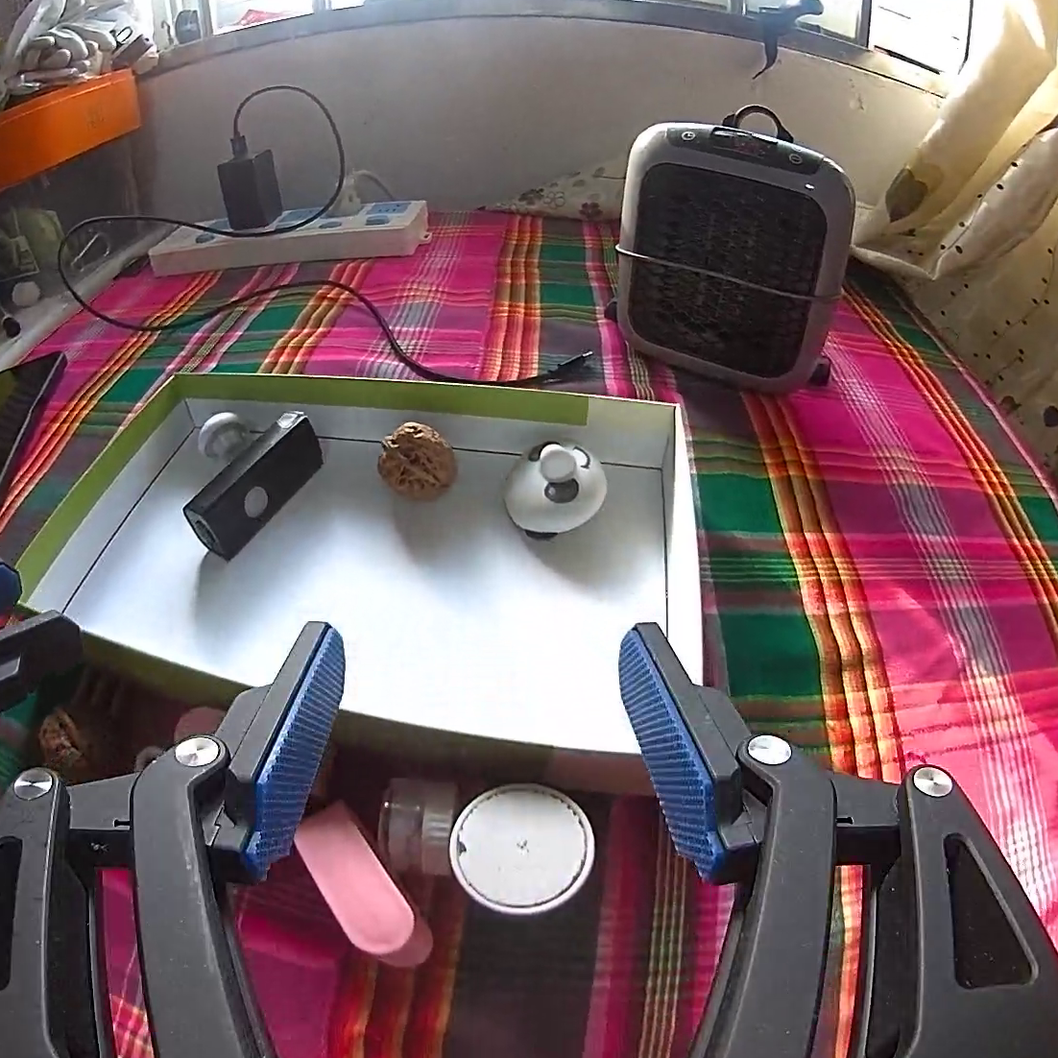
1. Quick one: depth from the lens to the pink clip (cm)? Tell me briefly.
Estimated at 11.8 centimetres.
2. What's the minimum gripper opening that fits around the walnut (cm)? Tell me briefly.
Around 3.1 centimetres across.
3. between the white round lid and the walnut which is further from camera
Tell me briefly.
The walnut is deeper.
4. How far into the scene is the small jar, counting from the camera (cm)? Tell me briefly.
The camera is 12.9 centimetres from the small jar.
